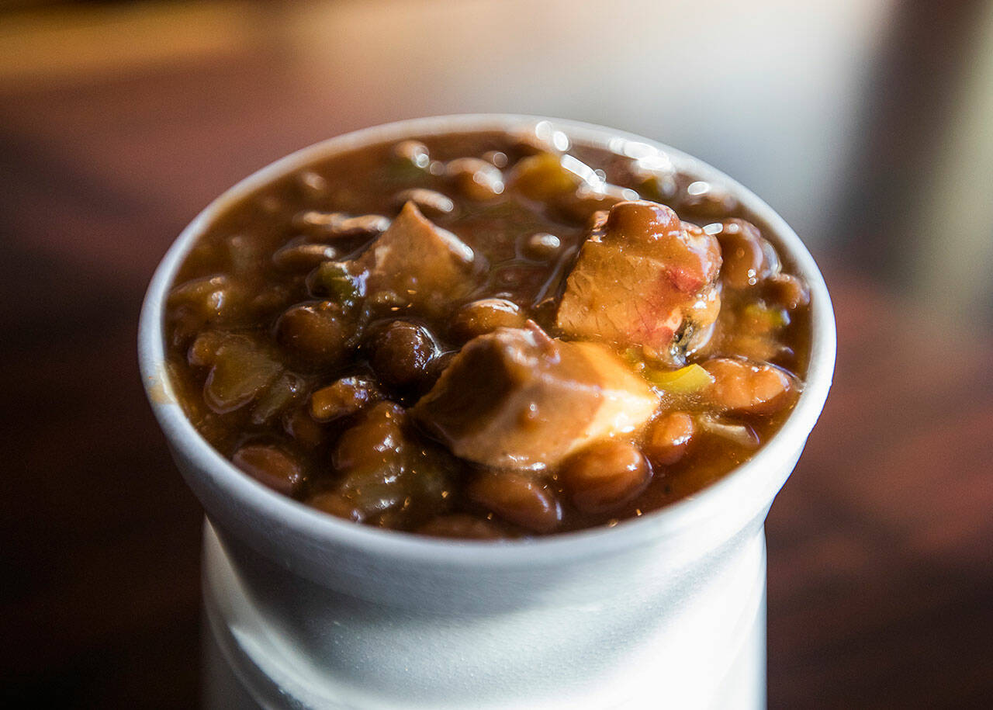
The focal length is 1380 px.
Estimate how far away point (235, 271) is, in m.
0.202
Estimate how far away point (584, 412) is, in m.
0.174
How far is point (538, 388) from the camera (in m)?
0.172
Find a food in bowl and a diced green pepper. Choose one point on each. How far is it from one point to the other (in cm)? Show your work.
Food in bowl: pixel (486, 336), depth ≈ 17.5 cm
Diced green pepper: pixel (680, 379), depth ≈ 18.3 cm
Difference across the image ≈ 2.6 cm
Depth difference = 18.3 - 17.5 = 0.8 cm
Total distance = sqrt(difference across the image^2 + depth difference^2) = sqrt(2.6^2 + 0.8^2) = 2.7 cm
